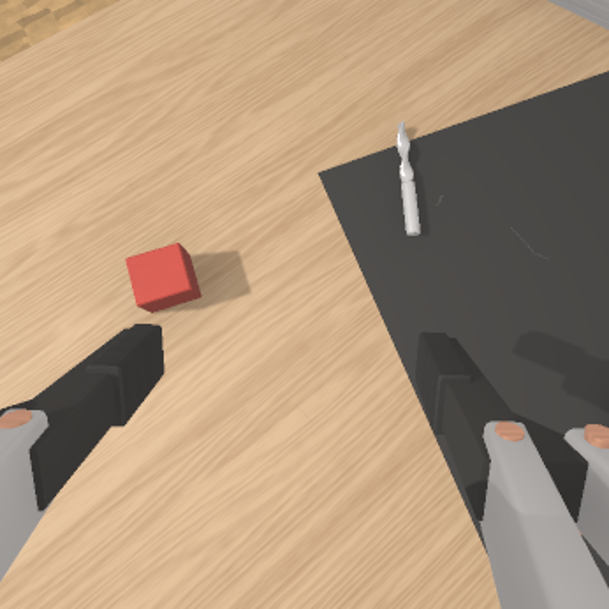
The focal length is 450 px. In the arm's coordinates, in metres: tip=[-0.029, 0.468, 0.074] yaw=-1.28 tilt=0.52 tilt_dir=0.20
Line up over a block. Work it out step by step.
Block: at (162, 278)
Where the gripper would land: (297, 368)
Gap right in the picture: about -0.074 m
Gap up in the picture: about 0.043 m
Picture right, in the arm's axes = (cos(yaw), sin(yaw)) = (cos(-1.28), sin(-1.28)) = (0.287, -0.958)
Picture up, in the arm's axes = (-sin(yaw), cos(yaw)) = (0.958, 0.287)
Move = gap right * picture right + gap up * picture up = -0.074 * (0.287, -0.958) + 0.043 * (0.958, 0.287) = (0.020, 0.083) m
Goal = tip + move = (-0.029, 0.468) + (0.020, 0.083) = (-0.009, 0.551) m
Length of the move = sqrt(0.020^2 + 0.083^2) = 0.085 m
Lined up already (within 0.02 m)? 0.085 >= 0.02, so no
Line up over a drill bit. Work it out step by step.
Drill bit: at (407, 183)
Where the gripper would land: (297, 368)
Gap right in the picture: about 0.064 m
Gap up in the picture: about 0.116 m
Picture right, in the arm's axes = (cos(yaw), sin(yaw)) = (cos(-1.28), sin(-1.28)) = (0.287, -0.958)
Picture up, in the arm's axes = (-sin(yaw), cos(yaw)) = (0.958, 0.287)
Move = gap right * picture right + gap up * picture up = 0.064 * (0.287, -0.958) + 0.116 * (0.958, 0.287) = (0.129, -0.028) m
Goal = tip + move = (-0.029, 0.468) + (0.129, -0.028) = (0.100, 0.440) m
Length of the move = sqrt(0.129^2 + (-0.028)^2) = 0.132 m
Lined up already (within 0.02 m)? 0.132 >= 0.02, so no
